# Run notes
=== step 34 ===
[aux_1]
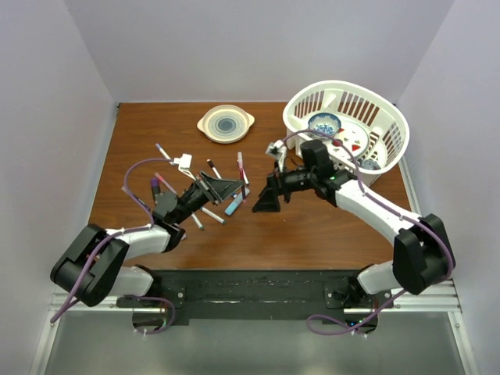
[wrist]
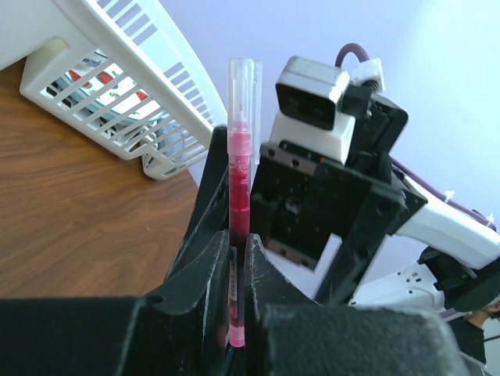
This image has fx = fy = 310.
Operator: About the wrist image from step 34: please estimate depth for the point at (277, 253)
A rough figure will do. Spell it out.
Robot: Two hundred sixty-two millimetres.
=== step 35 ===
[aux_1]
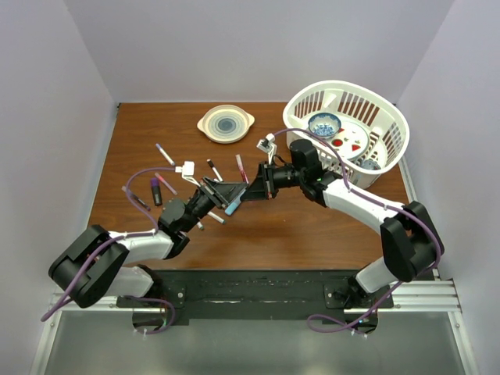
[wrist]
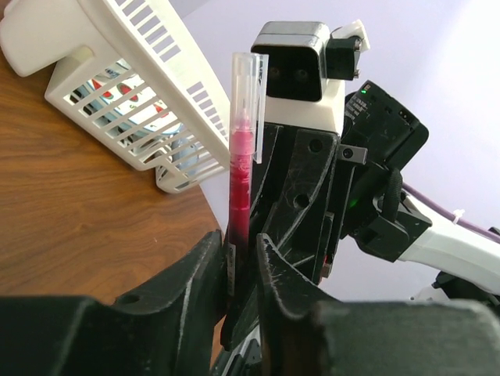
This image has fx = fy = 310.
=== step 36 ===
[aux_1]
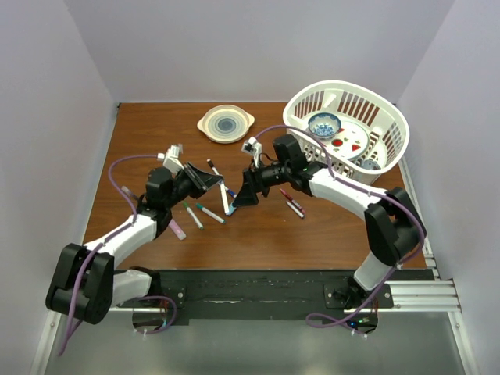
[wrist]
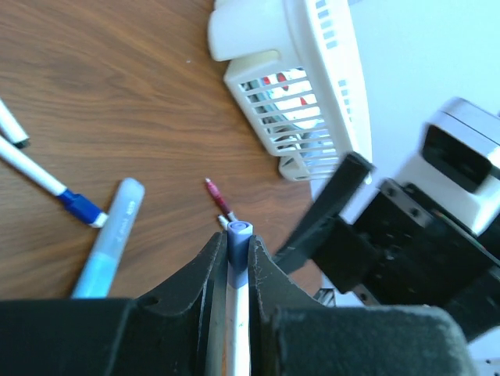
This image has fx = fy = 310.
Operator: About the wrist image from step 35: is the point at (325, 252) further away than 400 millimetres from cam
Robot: No.
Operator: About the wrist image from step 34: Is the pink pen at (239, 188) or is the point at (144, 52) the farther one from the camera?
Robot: The point at (144, 52).
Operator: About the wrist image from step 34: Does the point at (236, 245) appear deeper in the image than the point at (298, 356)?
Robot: Yes.
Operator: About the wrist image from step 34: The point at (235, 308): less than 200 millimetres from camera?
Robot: Yes.
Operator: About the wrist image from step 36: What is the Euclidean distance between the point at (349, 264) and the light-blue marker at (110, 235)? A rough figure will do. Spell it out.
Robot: One hundred ninety-two millimetres.
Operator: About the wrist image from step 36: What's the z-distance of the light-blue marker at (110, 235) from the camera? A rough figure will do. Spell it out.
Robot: Two hundred forty-six millimetres.
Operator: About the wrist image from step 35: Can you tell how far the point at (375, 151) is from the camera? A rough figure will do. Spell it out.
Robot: Two hundred forty-five millimetres.
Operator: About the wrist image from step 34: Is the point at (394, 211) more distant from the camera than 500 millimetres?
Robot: No.
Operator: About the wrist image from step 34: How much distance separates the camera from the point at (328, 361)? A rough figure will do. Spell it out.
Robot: Twenty-nine millimetres.
